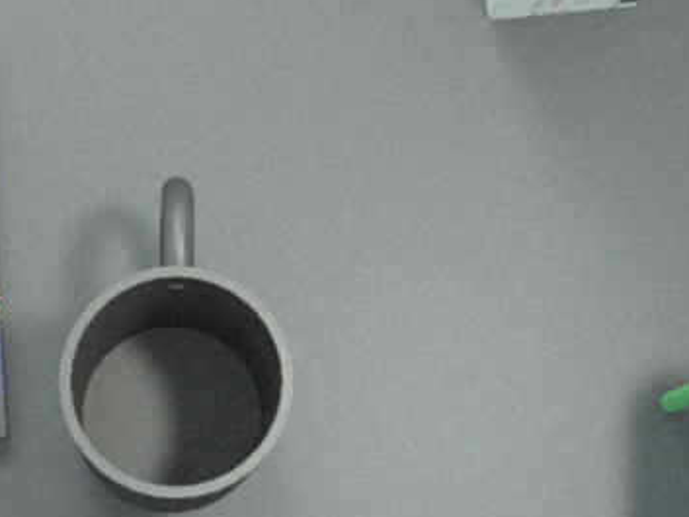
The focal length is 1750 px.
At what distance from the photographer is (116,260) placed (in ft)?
2.004

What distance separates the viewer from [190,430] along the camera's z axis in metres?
0.599

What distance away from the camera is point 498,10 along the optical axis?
2.074 ft

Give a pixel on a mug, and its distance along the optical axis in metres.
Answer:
(174, 377), 0.601 metres

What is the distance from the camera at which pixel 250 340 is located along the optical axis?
0.554 metres

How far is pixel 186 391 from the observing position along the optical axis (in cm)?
60.1

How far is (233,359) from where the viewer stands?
0.605 metres

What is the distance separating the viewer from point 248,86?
0.628 meters
